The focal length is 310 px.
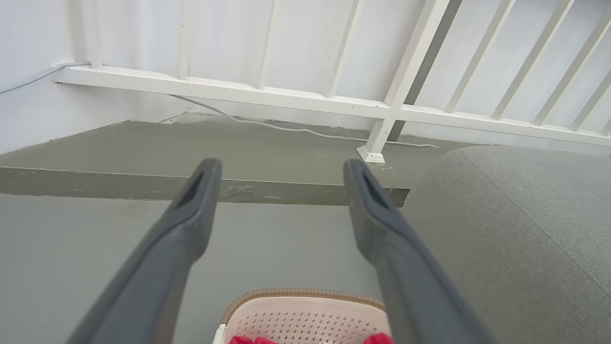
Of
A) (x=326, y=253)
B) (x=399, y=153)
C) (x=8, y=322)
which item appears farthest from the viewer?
(x=399, y=153)

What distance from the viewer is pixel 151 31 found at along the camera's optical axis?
0.75 m

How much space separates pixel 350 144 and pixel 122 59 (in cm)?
72.8

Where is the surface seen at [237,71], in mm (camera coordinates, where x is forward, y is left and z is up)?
(976, 220, 330)

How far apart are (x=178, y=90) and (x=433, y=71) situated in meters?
0.85

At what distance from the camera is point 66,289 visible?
50.8cm

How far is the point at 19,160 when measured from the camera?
60.0 centimetres

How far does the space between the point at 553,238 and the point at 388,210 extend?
505 millimetres

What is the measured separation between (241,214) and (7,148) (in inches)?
21.66

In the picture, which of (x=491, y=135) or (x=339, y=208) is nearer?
(x=339, y=208)

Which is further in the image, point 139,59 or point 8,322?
point 139,59

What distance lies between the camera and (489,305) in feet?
1.65

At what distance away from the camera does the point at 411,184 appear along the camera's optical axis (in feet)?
3.09

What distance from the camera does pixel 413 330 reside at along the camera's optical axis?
6.2 centimetres

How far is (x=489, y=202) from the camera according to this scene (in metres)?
0.54

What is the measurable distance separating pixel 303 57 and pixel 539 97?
32.80 inches

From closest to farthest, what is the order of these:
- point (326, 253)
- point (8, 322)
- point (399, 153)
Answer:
point (8, 322)
point (326, 253)
point (399, 153)

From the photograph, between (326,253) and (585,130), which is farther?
(585,130)

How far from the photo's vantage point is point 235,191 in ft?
2.53

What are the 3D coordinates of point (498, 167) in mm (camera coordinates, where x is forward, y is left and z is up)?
(577, -338, 9)

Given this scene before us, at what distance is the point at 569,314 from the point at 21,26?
0.99 meters

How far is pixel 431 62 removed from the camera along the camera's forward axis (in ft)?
3.46

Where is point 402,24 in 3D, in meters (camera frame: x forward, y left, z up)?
(1.006, -0.313, 0.478)
